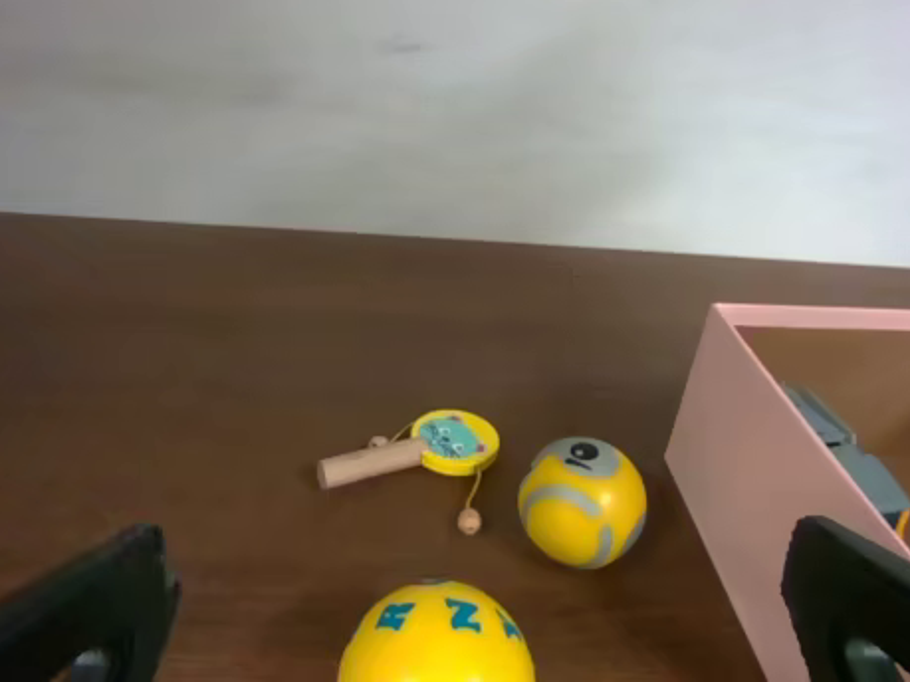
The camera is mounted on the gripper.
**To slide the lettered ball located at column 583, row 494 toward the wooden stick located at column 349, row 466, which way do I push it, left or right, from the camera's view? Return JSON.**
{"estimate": "left"}

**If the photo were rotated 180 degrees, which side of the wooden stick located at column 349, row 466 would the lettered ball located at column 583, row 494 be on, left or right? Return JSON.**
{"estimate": "left"}

